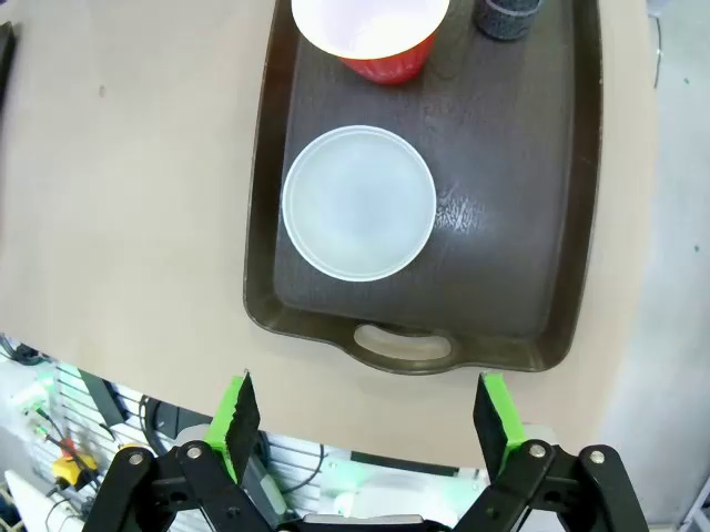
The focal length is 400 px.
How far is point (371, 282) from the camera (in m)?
0.348
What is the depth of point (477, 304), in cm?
33.4
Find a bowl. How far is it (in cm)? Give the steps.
Location: (357, 202)
Endpoints: (303, 148), (414, 259)
Span in pixels = sqrt((414 - 303)^2 + (259 - 148)^2) = 157 px
Real span: about 12.4 cm
Distance from the camera = focal length * real span / span in pixels = 400 * 12.4 / 157 = 31.6 cm
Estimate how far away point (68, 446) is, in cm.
63.3
